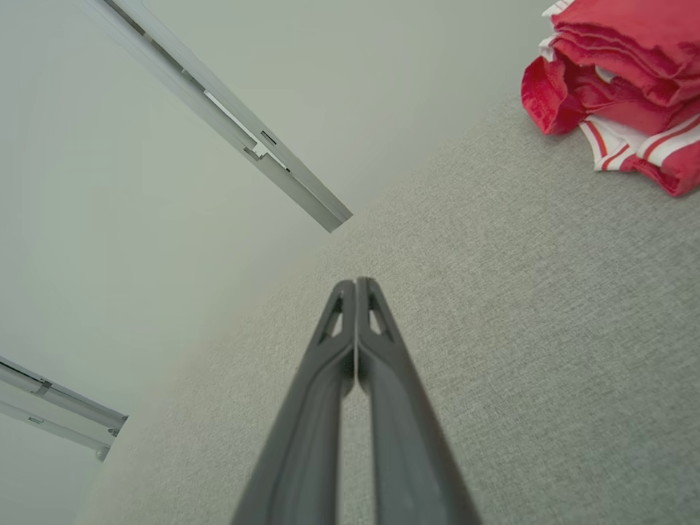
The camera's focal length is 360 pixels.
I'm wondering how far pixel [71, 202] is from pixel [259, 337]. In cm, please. 66.3 cm.
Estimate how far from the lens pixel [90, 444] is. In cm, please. 109.5 cm.
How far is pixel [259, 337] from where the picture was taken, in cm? 42.7 cm.
